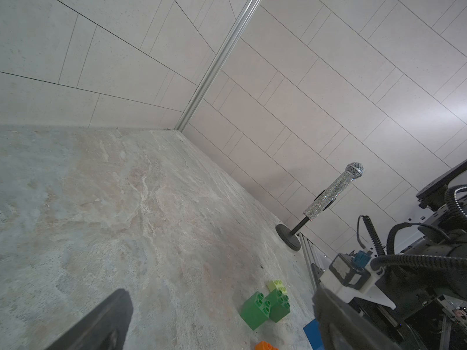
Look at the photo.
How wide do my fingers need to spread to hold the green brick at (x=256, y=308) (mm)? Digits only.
48
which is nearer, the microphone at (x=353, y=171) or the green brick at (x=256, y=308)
green brick
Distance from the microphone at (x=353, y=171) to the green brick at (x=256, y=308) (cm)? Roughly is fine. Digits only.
49
